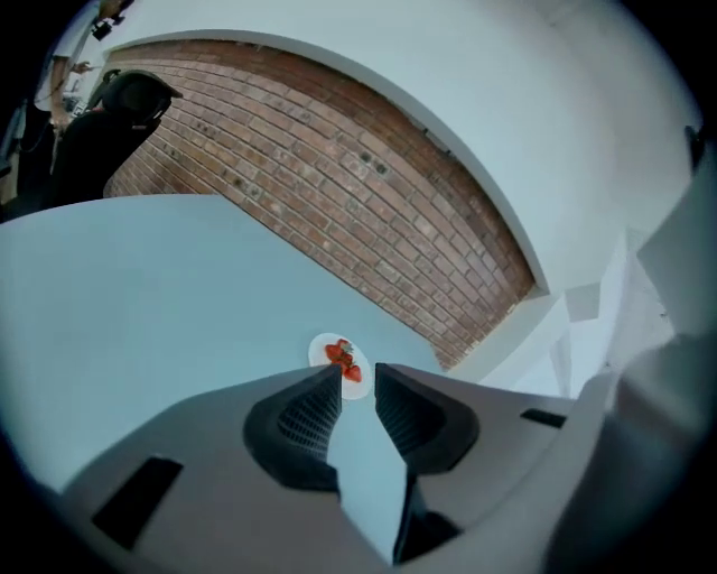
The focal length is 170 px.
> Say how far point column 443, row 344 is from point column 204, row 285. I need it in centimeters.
102.1 cm
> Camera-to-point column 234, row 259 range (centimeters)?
35.9 cm
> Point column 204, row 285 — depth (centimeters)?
25.1 cm
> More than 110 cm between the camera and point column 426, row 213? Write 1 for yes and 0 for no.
0
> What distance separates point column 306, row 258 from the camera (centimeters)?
63.8 cm
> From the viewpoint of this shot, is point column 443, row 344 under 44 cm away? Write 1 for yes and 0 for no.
0
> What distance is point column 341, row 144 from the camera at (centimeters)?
50.6 cm
